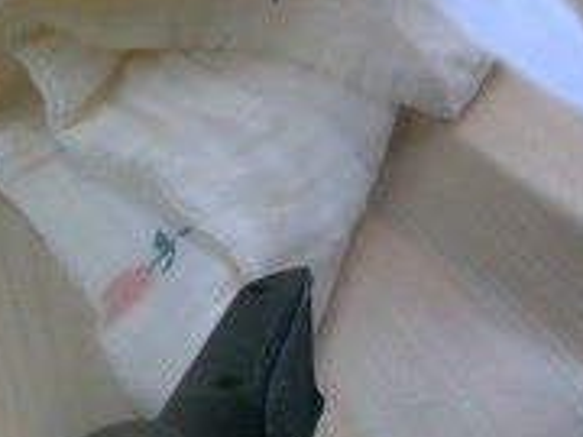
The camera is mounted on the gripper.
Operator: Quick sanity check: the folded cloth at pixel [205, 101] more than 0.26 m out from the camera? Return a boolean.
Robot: False
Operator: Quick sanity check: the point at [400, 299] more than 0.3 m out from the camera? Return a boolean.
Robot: False
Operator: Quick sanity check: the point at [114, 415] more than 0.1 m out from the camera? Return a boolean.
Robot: True
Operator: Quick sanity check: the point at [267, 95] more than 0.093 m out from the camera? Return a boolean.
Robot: True
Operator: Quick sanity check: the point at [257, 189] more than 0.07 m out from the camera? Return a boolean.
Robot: True
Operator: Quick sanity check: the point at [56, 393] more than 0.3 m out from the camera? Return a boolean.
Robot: False
